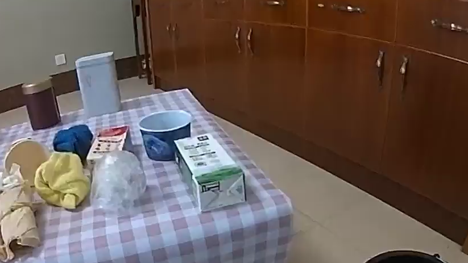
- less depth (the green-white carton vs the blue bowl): the green-white carton
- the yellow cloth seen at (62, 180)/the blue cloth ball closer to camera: the yellow cloth
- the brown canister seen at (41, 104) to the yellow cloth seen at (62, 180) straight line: 35.0 cm
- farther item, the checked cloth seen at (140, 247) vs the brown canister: the brown canister
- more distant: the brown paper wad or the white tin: the white tin
